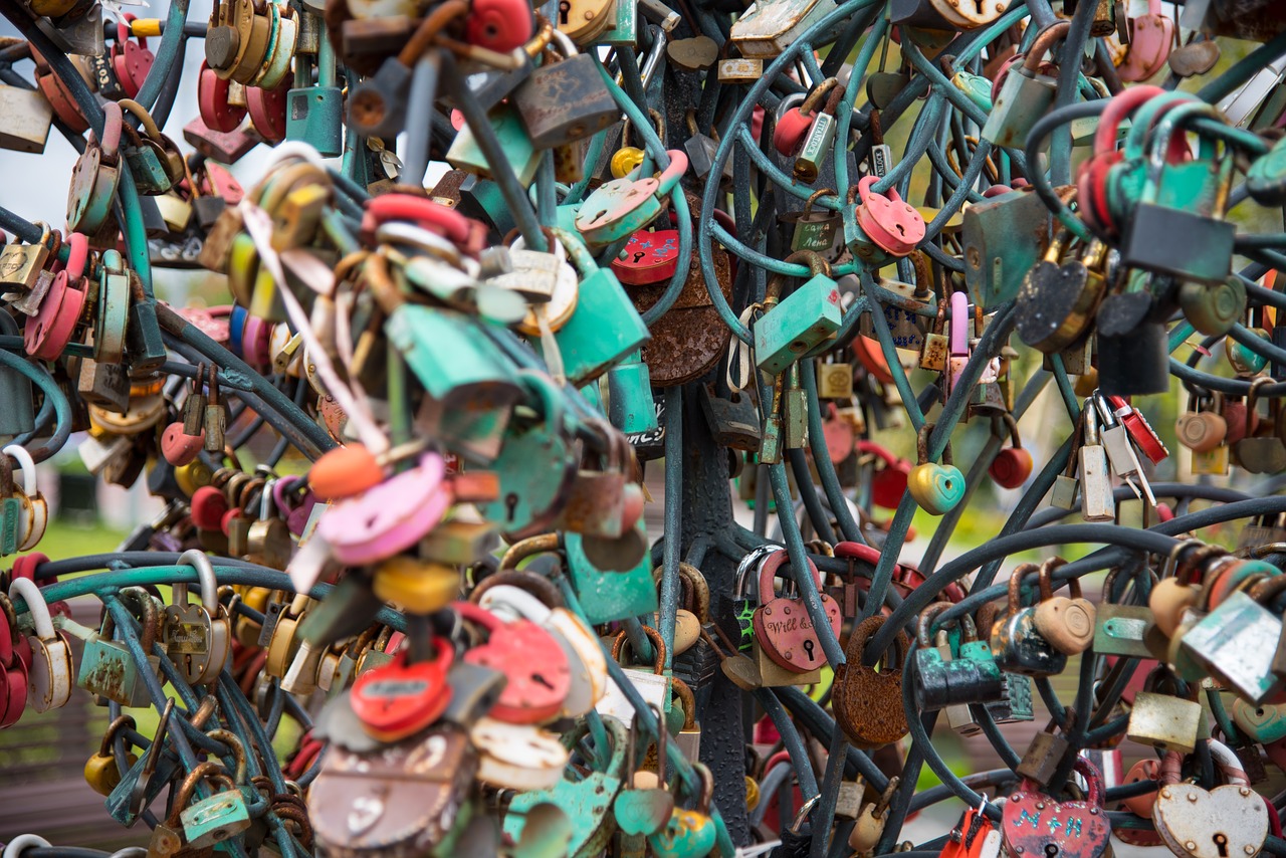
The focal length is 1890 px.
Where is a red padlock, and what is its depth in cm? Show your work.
Position in the image: (519, 666)
Opposite edges: (471, 602), (556, 716)
Size in the image = √((556 - 471)² + (716 - 602)²) = 142 px
Physical size ≈ 7.3 cm
Distance from the camera = focal length · physical size / size in the image = 1890 · 7.3 / 142 = 97.2 cm
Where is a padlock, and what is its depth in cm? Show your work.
Position in the image: (869, 691)
Opposite edges: (869, 618), (871, 746)
Size in the image = √((871 - 869)² + (746 - 618)²) = 128 px
Physical size ≈ 10.9 cm
Distance from the camera = focal length · physical size / size in the image = 1890 · 10.9 / 128 = 160.9 cm
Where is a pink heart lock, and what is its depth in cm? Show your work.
Position in the image: (389, 514)
Opposite edges: (331, 550), (446, 481)
Size in the image = √((446 - 331)² + (550 - 481)²) = 134 px
Physical size ≈ 6.5 cm
Distance from the camera = focal length · physical size / size in the image = 1890 · 6.5 / 134 = 91.7 cm
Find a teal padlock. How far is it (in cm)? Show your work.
Position in the image: (597, 319)
Opposite edges: (574, 234), (602, 373)
Size in the image = √((602 - 574)² + (373 - 234)²) = 142 px
Physical size ≈ 8.7 cm
Distance from the camera = focal length · physical size / size in the image = 1890 · 8.7 / 142 = 115.8 cm
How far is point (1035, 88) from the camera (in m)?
1.277
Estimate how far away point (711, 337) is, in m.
1.683
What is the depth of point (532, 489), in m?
0.970
